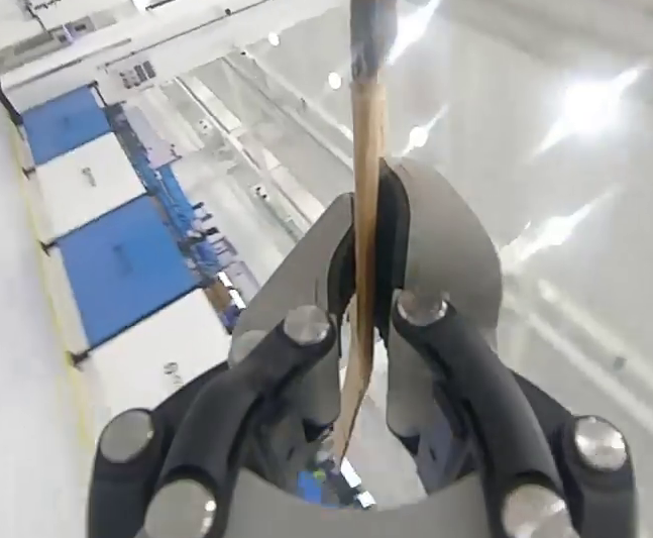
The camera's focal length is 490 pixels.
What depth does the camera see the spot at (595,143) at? 3.17 meters.
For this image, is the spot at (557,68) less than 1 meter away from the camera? No.
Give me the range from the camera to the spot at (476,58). 3.63 meters.
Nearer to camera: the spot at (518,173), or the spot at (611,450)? The spot at (611,450).
